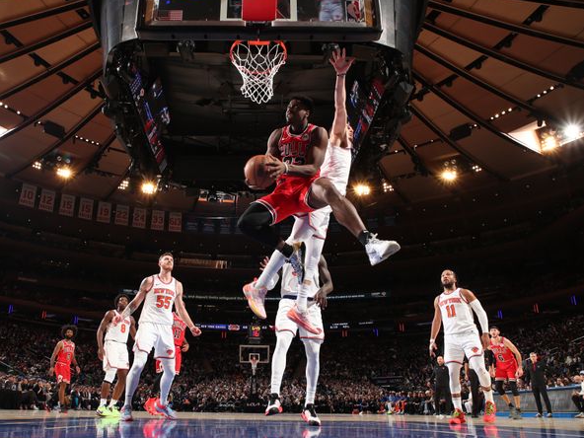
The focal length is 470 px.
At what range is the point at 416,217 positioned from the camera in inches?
1283

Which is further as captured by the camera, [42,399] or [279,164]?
[42,399]

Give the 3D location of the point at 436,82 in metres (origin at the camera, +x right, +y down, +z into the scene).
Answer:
(4.66, -4.44, 15.85)

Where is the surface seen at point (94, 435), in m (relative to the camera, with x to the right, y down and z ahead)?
(-1.59, 1.74, 3.56)

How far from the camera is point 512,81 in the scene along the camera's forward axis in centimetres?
1637

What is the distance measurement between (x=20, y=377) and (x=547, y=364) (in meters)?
23.4

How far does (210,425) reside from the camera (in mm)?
5649

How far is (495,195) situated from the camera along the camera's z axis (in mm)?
29550

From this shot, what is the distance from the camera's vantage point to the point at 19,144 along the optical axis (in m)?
21.5

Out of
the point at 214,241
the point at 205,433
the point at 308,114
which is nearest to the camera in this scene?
the point at 205,433

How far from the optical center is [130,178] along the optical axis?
25.3m

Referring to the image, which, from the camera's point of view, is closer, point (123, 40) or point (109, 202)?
point (123, 40)

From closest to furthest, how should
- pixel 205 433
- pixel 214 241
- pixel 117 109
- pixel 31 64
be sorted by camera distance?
pixel 205 433 → pixel 117 109 → pixel 31 64 → pixel 214 241

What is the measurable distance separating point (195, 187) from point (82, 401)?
11975mm

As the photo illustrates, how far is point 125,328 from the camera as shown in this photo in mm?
9077

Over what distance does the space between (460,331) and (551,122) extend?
1459 cm

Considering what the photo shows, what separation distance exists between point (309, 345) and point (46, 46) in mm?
12890

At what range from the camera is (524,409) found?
668 inches

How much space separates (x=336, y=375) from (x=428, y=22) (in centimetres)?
2593

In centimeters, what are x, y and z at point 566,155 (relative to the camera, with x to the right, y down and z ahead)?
(1339, -309, 2430)

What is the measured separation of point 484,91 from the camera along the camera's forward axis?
1700 centimetres

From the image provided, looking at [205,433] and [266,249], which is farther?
[266,249]

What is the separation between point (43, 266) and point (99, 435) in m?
34.6
